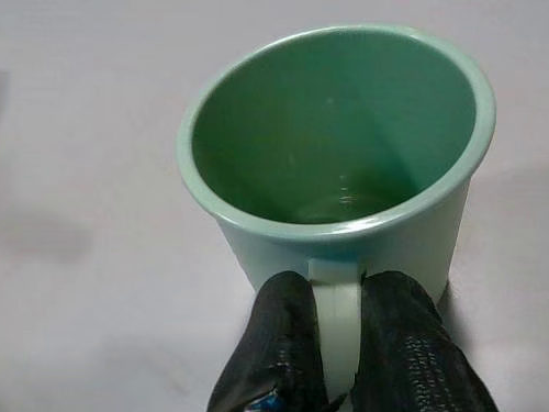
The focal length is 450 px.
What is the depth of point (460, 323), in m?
0.171
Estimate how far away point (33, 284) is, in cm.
21.7
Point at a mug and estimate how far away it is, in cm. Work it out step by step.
Location: (332, 151)
Opposite edges: (275, 42), (443, 290)
Apparent size = √((443 − 275)² + (290 − 42)²) = 300 px
True size ≈ 10.1 cm
Distance from the camera = focal length × true size ÷ apparent size = 450 × 10.1 ÷ 300 = 15.2 cm
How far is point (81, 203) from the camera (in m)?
0.241
